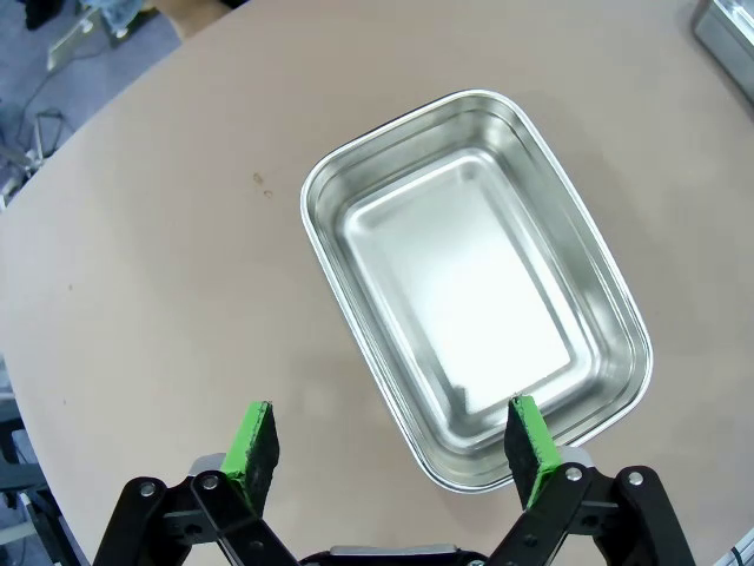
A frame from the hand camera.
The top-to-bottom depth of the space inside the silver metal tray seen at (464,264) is 2.1 inches.
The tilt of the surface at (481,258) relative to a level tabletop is 1 degree.
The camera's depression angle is 79 degrees.
